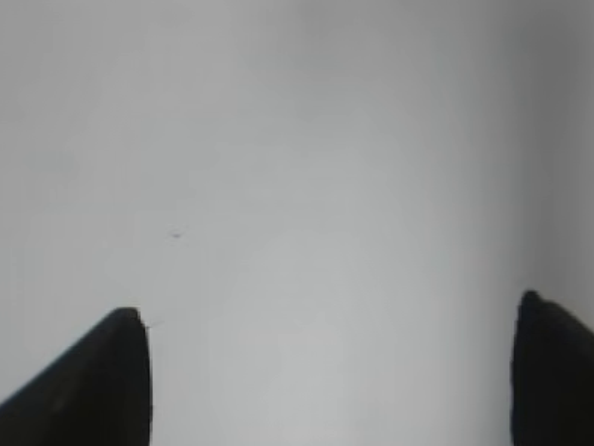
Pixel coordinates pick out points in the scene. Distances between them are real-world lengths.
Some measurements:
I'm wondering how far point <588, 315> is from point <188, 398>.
about 190mm
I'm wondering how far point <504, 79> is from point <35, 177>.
about 217mm
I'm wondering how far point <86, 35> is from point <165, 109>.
about 47mm
